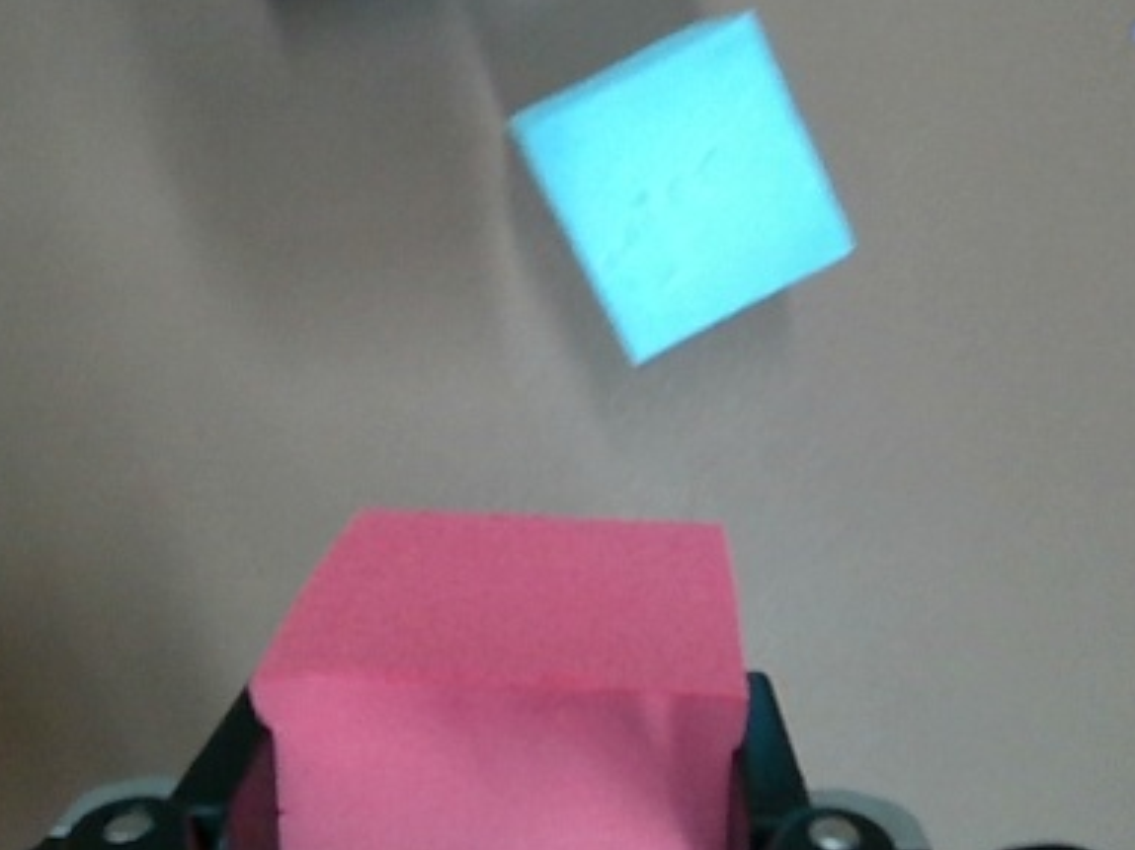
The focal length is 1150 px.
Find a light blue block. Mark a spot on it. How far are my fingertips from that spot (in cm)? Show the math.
Where the fingertips would meet: at (512, 763), depth ≈ 16.4 cm
Light blue block: at (677, 167), depth ≈ 26.3 cm
Ahead = object depth − fingertip depth = 26.3 − 16.4 = 9.9 cm
Right of the fingertips ≈ 3.2 cm
Down from the fingertips ≈ -9.9 cm
Straight-line distance = √(ahead² + right² + down²) = √(9.9² + 3.2² + (-9.9)²) = 14.4 cm
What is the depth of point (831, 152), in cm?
32.7
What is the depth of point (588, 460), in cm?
34.0
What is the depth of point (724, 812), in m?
0.13
